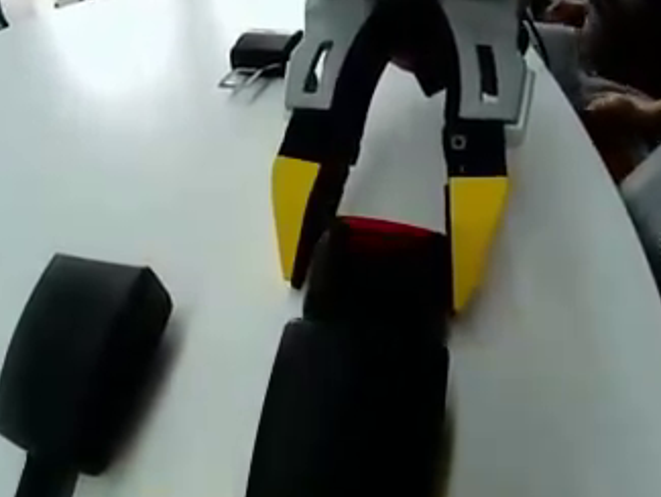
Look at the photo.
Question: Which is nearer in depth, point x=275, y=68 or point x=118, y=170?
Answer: Point x=118, y=170.

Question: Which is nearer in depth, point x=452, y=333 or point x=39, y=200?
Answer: Point x=452, y=333.

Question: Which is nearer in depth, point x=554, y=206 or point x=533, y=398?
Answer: Point x=533, y=398.

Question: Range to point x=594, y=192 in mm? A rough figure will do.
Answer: About 209 mm.

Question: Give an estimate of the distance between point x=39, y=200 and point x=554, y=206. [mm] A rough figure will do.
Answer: About 275 mm.

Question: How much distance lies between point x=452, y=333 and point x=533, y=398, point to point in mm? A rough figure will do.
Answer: About 38 mm.

